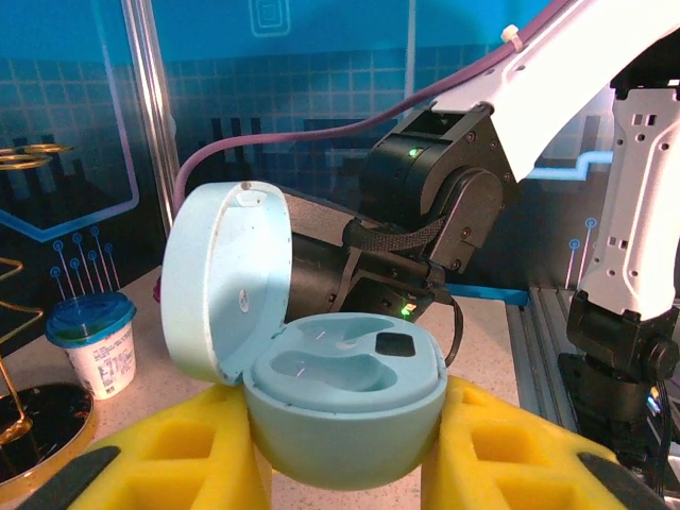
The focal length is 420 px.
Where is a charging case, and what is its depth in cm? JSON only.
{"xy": [334, 430], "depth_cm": 6.4}
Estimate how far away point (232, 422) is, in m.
0.069
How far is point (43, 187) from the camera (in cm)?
63.4
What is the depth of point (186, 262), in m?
0.064
